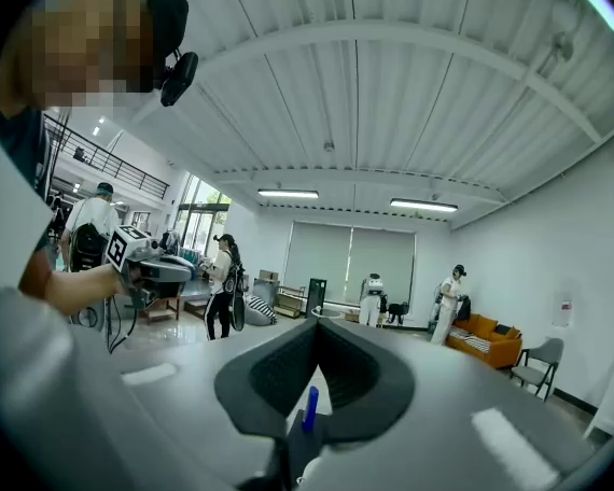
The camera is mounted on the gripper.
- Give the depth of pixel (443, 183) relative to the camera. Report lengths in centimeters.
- 205.0 centimeters
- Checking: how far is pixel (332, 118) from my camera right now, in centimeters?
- 154.3 centimeters
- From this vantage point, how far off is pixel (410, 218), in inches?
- 160.9 inches
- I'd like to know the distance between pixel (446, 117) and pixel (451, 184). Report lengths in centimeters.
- 137.6 centimeters
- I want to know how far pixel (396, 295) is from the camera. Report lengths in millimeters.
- 4092 millimeters
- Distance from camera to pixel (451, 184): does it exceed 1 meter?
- yes
